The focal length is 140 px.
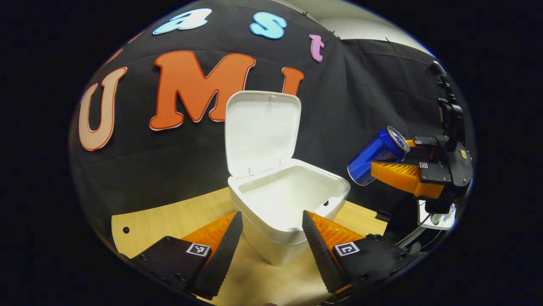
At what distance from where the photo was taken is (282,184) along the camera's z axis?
37.9cm

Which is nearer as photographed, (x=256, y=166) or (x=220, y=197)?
(x=256, y=166)

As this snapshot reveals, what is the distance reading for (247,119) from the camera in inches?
9.58

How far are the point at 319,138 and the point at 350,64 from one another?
64.6cm

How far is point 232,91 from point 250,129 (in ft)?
0.932

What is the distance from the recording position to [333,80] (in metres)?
0.687

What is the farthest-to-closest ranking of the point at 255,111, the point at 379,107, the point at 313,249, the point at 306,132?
the point at 306,132
the point at 379,107
the point at 255,111
the point at 313,249

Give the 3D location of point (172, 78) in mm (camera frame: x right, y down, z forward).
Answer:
(-298, -264, 261)

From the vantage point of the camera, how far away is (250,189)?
302mm

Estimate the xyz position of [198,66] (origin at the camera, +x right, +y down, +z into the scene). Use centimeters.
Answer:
(-23.1, -32.0, 29.6)

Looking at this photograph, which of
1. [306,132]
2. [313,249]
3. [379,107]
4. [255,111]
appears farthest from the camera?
[306,132]

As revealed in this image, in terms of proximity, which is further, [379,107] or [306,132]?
[306,132]

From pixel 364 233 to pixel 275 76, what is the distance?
0.834m

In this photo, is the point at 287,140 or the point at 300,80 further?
the point at 300,80

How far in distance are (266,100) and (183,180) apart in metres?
0.471

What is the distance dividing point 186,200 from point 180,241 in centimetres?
58.5

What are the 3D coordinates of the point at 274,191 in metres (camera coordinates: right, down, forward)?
(0.009, 0.114, 0.375)

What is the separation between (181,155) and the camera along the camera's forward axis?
0.414m

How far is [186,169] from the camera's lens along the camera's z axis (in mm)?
450

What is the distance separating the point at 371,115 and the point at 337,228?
0.786m

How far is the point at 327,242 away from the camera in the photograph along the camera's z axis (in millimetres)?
76

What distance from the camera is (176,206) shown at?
46.1cm

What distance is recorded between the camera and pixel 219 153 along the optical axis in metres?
0.525
